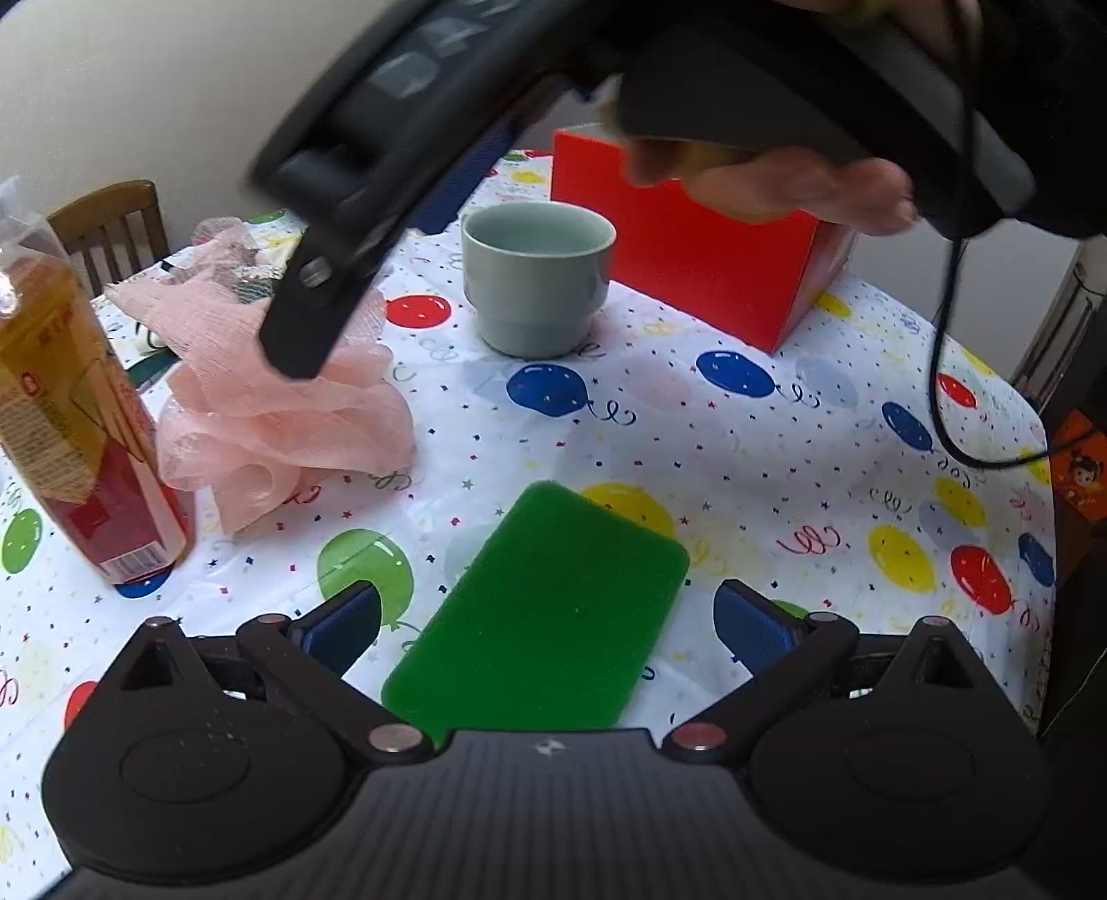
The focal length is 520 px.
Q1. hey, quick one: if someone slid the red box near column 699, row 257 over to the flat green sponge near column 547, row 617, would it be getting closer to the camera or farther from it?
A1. closer

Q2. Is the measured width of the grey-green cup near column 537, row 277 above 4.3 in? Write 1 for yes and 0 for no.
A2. 0

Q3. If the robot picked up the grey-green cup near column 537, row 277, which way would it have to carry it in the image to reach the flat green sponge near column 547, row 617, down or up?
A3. down

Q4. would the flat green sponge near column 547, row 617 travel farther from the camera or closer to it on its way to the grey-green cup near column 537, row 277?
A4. farther

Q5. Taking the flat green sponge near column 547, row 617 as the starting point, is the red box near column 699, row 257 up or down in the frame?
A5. up

